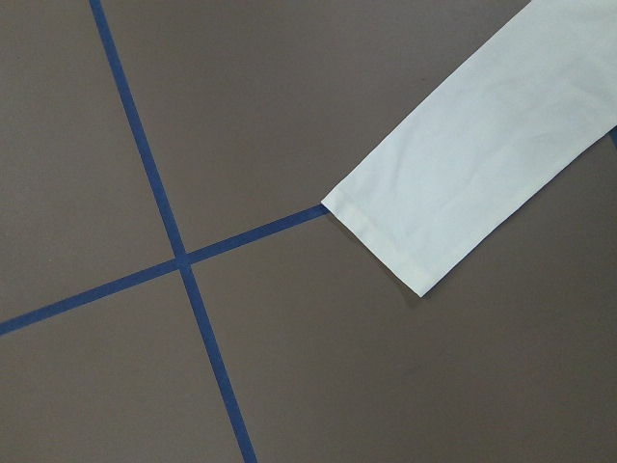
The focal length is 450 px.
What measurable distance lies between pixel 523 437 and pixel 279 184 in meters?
0.291

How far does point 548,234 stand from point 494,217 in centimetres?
4.9

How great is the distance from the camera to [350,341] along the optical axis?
37.5cm

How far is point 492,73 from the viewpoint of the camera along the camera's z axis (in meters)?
0.408

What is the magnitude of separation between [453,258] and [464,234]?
0.88 inches

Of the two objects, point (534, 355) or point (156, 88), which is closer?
point (534, 355)

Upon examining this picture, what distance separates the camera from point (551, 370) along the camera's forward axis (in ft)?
1.219

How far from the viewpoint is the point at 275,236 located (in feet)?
1.270

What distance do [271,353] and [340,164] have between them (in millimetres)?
173

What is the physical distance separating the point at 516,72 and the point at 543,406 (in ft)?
0.957

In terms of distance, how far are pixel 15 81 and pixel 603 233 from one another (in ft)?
1.776

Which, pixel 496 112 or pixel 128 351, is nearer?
pixel 128 351

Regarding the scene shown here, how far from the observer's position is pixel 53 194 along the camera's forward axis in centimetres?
39.2

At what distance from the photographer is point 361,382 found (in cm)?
37.0

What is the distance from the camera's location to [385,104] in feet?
1.330

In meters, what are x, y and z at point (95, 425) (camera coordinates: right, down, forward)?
(-0.174, 0.156, 0.364)

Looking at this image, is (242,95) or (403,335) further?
(242,95)

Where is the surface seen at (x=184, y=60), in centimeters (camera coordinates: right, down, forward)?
(-11.4, -15.9, 41.0)

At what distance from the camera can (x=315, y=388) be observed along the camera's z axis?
0.369 metres

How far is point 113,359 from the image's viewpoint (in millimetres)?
372

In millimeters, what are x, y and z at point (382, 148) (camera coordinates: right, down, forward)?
(65, -76, 397)
